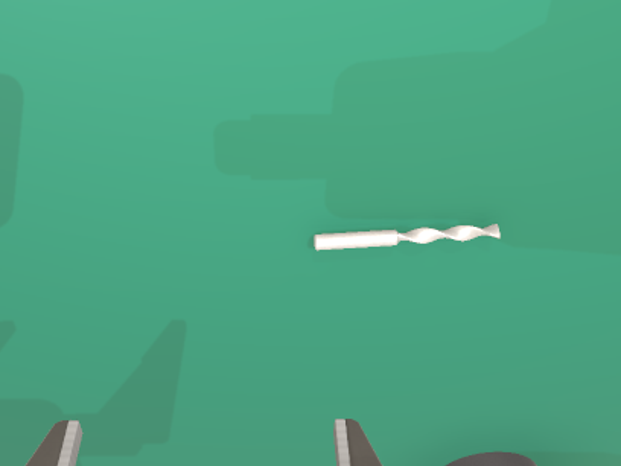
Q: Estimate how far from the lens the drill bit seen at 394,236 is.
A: Roughly 217 mm.
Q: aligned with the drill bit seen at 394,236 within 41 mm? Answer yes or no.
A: no
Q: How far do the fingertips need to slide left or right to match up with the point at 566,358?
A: 138 mm right to line up with the point at 566,358.
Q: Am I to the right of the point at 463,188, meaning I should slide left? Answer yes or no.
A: no
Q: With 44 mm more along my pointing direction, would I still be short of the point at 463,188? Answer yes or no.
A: yes
